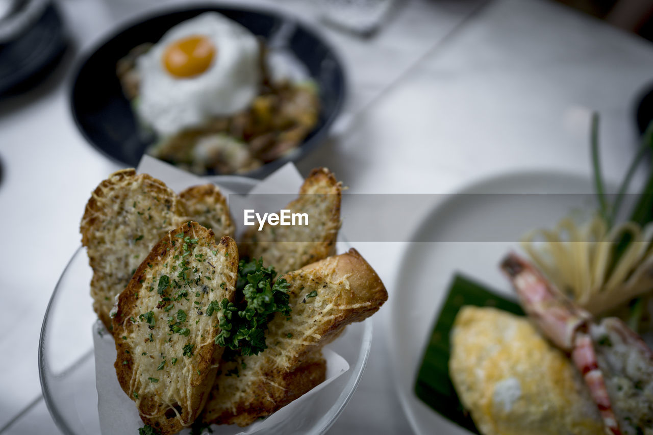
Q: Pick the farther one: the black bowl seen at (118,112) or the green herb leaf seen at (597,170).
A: Looks like the black bowl.
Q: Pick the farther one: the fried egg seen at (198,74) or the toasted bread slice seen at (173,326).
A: Looks like the fried egg.
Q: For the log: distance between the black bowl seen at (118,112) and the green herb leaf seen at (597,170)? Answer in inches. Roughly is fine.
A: About 15 in, straight-line.
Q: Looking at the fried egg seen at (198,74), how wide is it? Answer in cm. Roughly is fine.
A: 9 cm, roughly.
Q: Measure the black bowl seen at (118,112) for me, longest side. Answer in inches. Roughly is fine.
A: Maybe 9 in.
